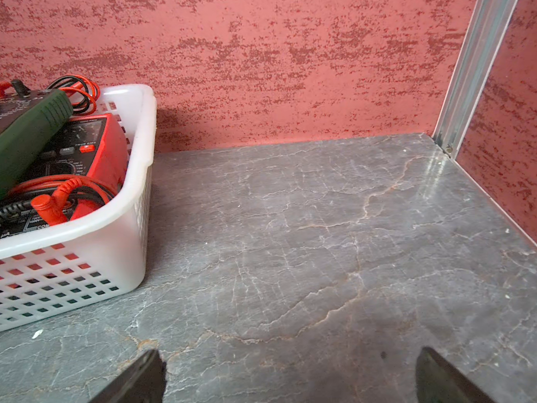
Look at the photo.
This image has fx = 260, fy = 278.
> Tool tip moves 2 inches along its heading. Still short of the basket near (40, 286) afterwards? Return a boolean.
True
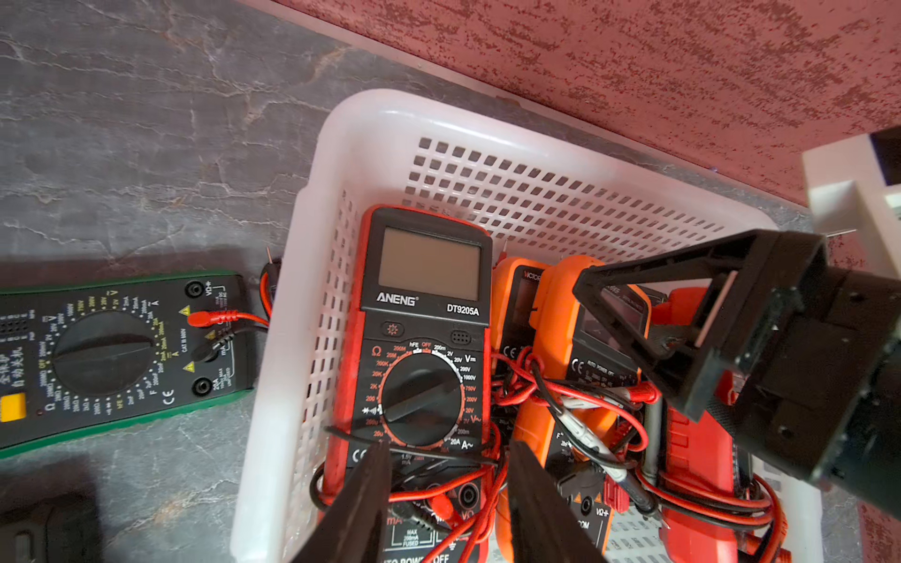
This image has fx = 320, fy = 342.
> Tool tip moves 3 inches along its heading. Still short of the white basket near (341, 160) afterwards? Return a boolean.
True
